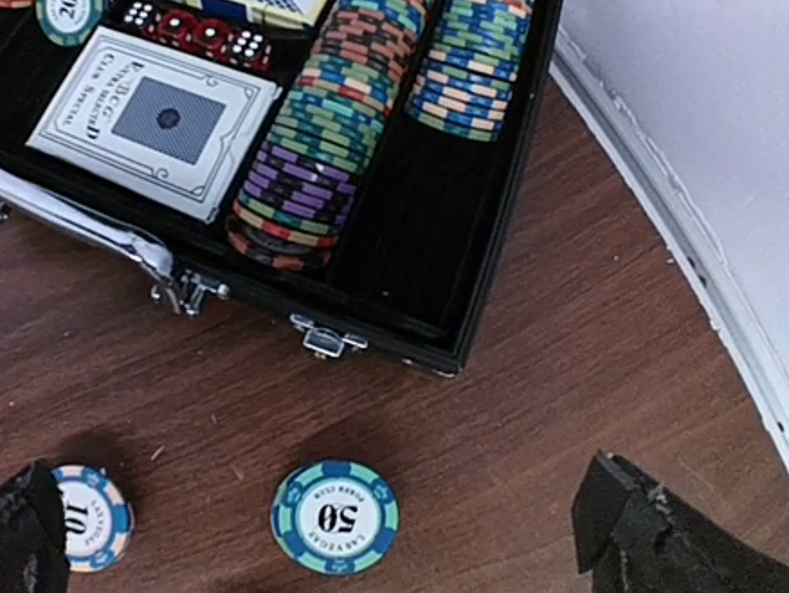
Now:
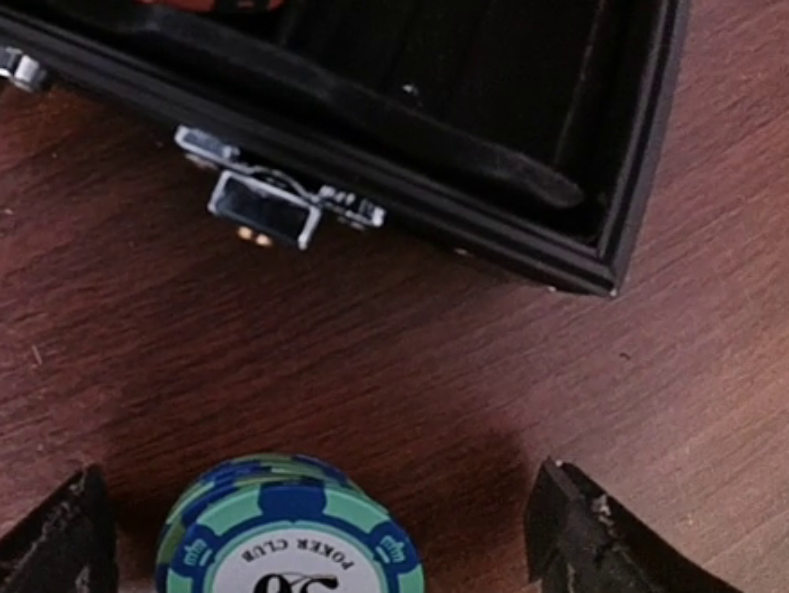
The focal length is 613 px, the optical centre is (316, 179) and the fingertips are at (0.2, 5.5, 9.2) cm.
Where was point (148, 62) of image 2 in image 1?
[276, 289]
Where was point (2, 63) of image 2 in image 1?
[212, 286]
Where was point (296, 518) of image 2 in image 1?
[338, 476]
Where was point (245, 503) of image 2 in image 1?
[316, 471]
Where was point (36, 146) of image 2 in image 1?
[213, 322]
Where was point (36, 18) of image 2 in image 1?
[230, 271]
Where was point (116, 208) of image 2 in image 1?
[254, 350]
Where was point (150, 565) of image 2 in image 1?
[269, 509]
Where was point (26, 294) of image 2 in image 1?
[208, 391]
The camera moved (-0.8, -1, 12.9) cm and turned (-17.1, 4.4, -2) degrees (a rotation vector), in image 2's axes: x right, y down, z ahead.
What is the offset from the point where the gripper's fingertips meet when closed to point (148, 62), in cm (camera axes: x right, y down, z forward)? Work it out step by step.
Same point in image 1: (276, 289)
Lens distortion: small
With the camera's turn undone = (276, 289) rotated by (17.1, -4.4, 2) degrees = (228, 102)
Disparity in x = 228 - 148 = 80 px
Pixels from centre = 228 - 316 = -88 px
Depth = (focal length * move right - pixels from centre * move ahead) / disparity = (613 * (-0.8) - (-88) * 12.9) / 80 = (-490.4 - (-1135.2)) / 80 = 644.8 / 80 = 8.1 cm
Right of the camera = (x - centre x) * depth / focal length = (148 - 316) * 8.1 / 613 = -2.2 cm
Down from the camera = (y - centre y) * depth / focal length = (62 - 179) * 8.1 / 613 = -1.5 cm
From the fingertips = (right, down, depth) - fingertips = (-2.2, -1.5, 8.1) - (0.2, 5.5, 9.2) = (-2.4, -7.0, -1.1) cm
Between the fingers? no
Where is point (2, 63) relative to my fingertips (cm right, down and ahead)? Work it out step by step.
Same point in image 1: (212, 286)
Lens distortion: too large to triangulate
Estimated depth ~ 7.6 cm
Right of the camera ~ -4.3 cm
Down from the camera ~ -1.6 cm
From the fingertips = (right, down, depth) - fingertips = (-4.3, -1.6, 7.6) - (0.2, 5.5, 9.2) = (-4.5, -7.1, -1.6) cm
Between the fingers? no
